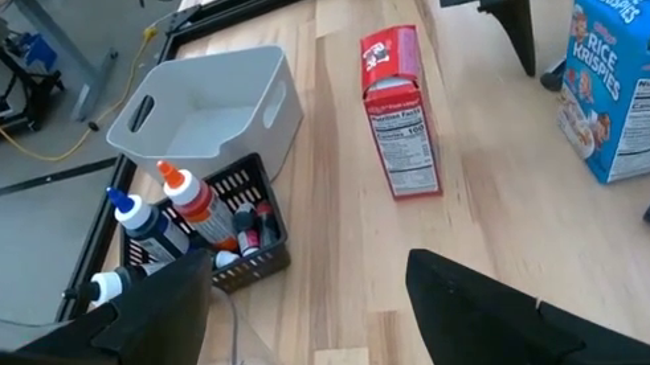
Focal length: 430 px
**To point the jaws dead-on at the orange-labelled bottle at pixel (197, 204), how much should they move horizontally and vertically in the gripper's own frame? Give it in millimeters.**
left: 75, down: 74

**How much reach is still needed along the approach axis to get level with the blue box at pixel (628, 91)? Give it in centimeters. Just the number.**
16

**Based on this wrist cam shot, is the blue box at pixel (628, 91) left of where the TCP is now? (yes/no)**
No.

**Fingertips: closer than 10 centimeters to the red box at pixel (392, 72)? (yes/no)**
No.

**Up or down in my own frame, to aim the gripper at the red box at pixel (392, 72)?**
up

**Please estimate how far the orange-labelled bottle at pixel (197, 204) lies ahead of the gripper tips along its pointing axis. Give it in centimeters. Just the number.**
24

